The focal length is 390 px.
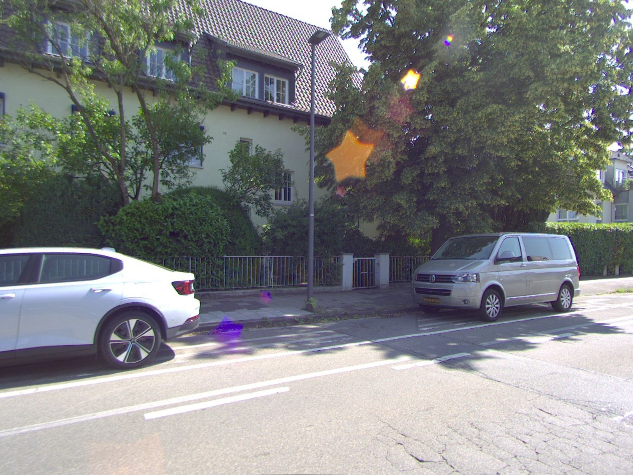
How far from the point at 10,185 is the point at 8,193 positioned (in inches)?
60.2

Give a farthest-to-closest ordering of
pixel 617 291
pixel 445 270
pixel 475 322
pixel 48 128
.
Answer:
pixel 617 291 > pixel 48 128 > pixel 445 270 > pixel 475 322

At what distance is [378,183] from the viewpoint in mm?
14375

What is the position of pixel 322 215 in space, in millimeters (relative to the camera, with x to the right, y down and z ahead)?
(174, -640, 12037)

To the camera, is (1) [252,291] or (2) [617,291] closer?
(1) [252,291]

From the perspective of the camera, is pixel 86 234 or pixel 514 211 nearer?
pixel 86 234

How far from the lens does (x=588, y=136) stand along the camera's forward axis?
1119cm

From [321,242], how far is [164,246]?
470 centimetres

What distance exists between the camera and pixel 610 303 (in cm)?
1110

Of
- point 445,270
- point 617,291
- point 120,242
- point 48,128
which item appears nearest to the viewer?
point 445,270

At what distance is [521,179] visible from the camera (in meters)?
15.2

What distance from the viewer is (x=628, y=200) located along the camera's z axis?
107ft

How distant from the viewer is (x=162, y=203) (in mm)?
9537

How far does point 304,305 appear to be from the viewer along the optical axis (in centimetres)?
921

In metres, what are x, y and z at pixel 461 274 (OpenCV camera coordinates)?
(3.11, 0.77, 8.46)

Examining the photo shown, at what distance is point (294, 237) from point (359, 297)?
271 centimetres

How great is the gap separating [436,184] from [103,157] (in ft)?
32.7

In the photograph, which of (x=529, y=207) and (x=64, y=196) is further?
(x=529, y=207)

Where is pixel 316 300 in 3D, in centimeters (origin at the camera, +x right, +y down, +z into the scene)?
(0, 155, 998)

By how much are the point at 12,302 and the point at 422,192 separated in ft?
44.8

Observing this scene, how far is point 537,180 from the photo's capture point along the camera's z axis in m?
16.2

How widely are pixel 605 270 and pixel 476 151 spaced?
50.2 ft

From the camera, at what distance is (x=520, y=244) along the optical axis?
940 cm
